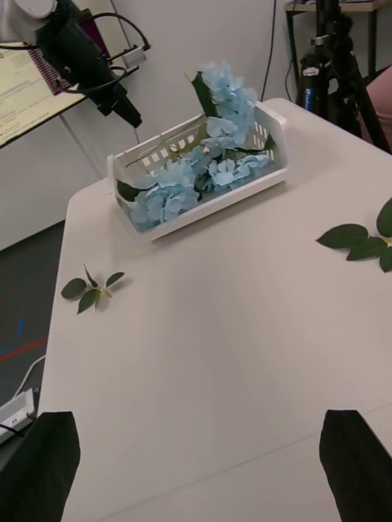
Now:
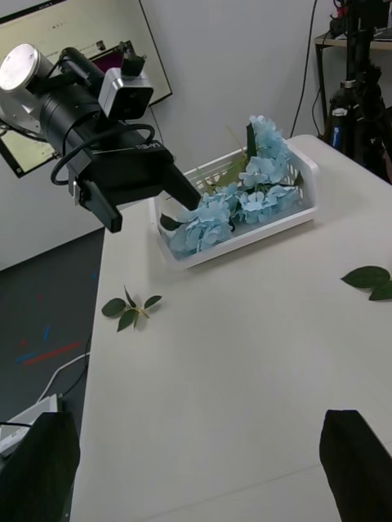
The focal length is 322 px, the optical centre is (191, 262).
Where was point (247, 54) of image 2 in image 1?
[215, 23]
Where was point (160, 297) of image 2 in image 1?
[123, 273]
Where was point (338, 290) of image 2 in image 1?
[313, 253]
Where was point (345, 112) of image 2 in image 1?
[316, 71]
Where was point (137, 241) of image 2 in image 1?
[100, 218]
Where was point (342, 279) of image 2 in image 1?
[317, 240]
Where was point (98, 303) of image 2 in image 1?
[58, 285]
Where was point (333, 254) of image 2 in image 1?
[307, 215]
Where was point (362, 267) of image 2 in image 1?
[338, 226]
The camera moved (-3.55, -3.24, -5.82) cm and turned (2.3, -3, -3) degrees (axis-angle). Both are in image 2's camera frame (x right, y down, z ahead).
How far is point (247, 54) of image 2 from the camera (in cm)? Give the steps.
Match in image 1: (215, 23)
Lens distortion: too large to triangulate
Depth ~ 207.3 cm
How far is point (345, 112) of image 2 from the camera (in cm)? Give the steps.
Match in image 1: (316, 71)
Lens distortion: small
Corrected for the turn = (316, 71) rotated by (-2.3, 3, 3) degrees = (342, 91)
Shift in y = 91 - 112 = -21 px
Pixels from centre = 91 - 262 = -171 px
Depth = (focal length * move down - pixels from centre * move ahead) / shift = (322 * (-3.24) - (-171) * (-5.82)) / (-21) = (-1043.28 - 995.22) / (-21) = -2038.5 / (-21) = 97.1 cm
